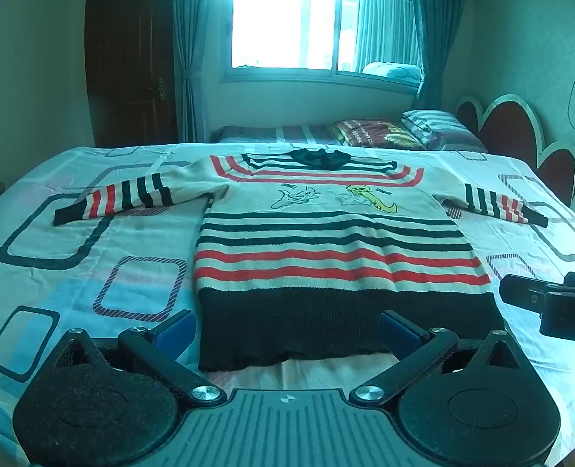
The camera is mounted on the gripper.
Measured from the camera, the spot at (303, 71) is 1924 mm away.
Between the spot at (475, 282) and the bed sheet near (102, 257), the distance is 550 mm.
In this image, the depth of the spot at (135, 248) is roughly 375 mm.
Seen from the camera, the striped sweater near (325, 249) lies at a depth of 379 mm.
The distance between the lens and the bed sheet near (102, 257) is 347 mm.
